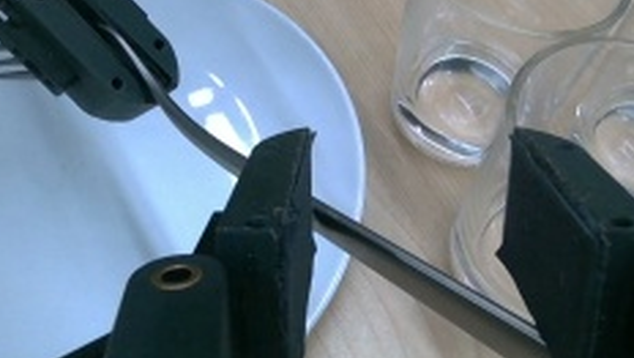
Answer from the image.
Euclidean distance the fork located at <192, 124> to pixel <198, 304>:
108 mm
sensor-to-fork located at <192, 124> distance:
168 mm
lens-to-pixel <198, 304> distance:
66 mm
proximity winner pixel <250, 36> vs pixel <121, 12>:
Pixel <121, 12>
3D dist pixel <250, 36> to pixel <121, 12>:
96 mm
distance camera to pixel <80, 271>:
207 mm
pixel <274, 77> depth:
242 mm
